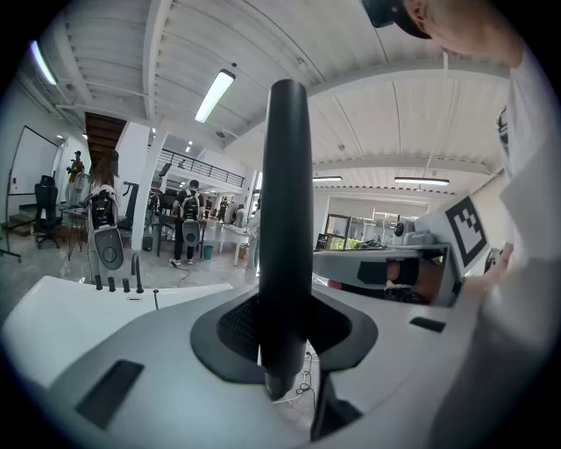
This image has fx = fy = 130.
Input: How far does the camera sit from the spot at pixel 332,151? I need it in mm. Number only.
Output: 2515
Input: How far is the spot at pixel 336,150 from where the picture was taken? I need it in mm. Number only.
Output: 2447
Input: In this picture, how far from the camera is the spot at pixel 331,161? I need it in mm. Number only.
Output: 2945
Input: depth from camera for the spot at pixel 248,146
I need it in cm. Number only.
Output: 302.3
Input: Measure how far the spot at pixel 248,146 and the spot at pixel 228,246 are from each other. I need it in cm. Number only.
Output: 291.2
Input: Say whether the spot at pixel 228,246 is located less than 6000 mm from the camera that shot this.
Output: yes
